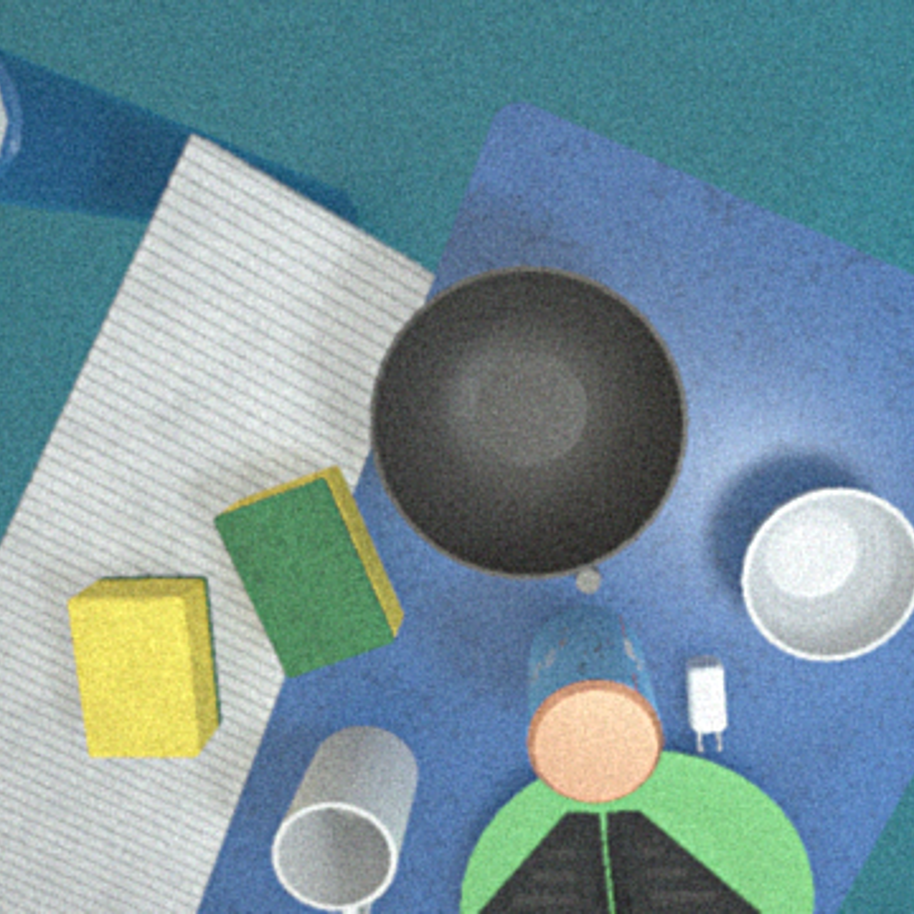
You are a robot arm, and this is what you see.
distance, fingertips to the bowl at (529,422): 14 inches
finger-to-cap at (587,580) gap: 14 inches
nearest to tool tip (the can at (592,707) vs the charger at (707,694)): the can
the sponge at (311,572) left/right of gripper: left
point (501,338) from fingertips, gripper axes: left: 1 inch, up: 3 inches, forward: 14 inches
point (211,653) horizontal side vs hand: left
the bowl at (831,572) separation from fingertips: 16 inches
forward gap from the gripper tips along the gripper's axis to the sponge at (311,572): 13 inches
